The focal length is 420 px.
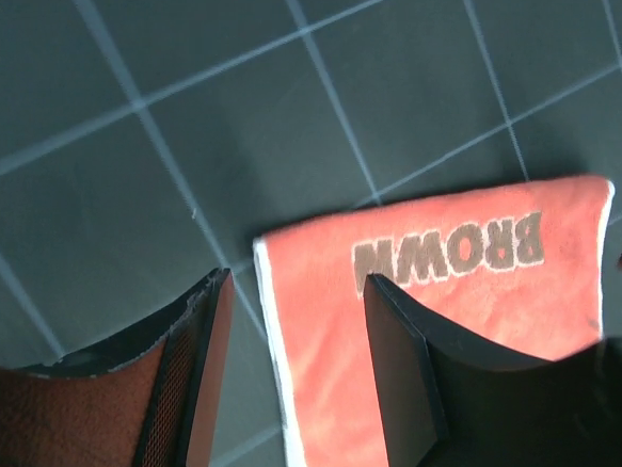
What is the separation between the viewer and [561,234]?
0.981 feet

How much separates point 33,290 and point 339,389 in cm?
19.1

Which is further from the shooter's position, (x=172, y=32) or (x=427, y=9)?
(x=427, y=9)

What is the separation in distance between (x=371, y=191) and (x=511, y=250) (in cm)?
10.7

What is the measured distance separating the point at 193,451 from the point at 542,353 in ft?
0.965

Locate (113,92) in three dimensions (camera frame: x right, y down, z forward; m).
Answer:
(-0.107, -0.077, 0.224)

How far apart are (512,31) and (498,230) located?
0.441 ft

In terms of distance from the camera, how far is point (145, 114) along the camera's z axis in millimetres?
229

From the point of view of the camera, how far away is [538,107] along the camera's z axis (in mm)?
291

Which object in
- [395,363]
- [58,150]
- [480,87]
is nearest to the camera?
[395,363]

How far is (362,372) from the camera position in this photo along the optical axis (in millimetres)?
276

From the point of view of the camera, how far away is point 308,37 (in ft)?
0.804

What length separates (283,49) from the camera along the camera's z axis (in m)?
0.242

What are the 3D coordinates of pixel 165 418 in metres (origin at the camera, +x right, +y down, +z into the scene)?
(-0.027, 0.034, 0.077)

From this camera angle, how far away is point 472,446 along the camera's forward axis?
63mm

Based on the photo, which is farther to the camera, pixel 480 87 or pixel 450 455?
pixel 480 87

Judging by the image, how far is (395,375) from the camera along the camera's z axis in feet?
0.335

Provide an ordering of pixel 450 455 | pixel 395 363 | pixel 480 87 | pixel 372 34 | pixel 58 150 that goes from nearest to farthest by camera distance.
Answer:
pixel 450 455, pixel 395 363, pixel 58 150, pixel 372 34, pixel 480 87

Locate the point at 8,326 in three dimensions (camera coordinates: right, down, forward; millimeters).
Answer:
(-167, 51, 228)

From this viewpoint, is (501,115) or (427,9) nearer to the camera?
(427,9)

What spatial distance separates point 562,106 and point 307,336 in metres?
0.241

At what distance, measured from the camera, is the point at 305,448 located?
27.6cm
